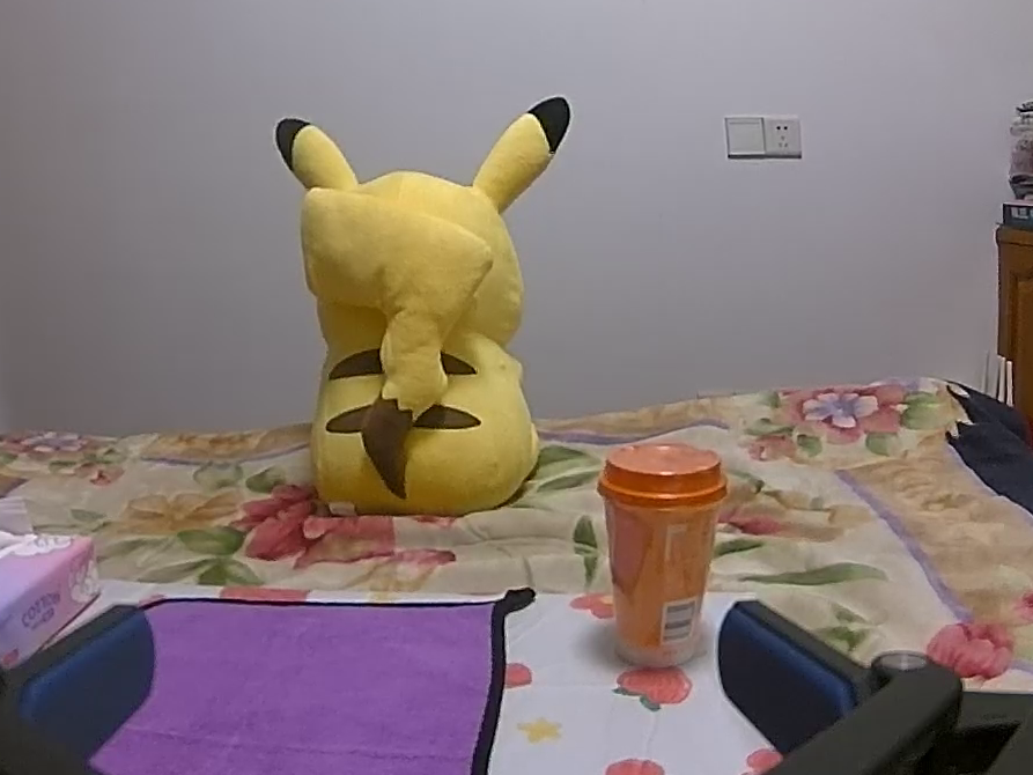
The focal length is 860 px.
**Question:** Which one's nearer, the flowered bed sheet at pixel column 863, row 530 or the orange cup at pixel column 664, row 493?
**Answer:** orange cup

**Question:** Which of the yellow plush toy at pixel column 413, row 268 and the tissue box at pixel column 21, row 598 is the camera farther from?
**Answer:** yellow plush toy

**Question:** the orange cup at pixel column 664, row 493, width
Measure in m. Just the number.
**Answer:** 0.066

